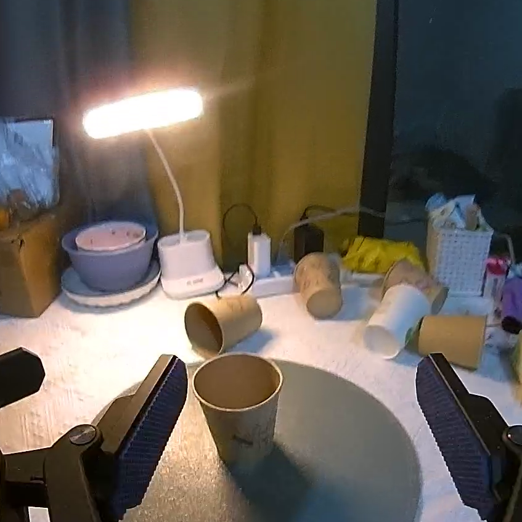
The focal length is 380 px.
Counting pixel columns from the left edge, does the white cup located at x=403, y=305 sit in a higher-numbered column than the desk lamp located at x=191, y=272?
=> yes
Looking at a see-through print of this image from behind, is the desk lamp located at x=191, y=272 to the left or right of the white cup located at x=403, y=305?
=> right
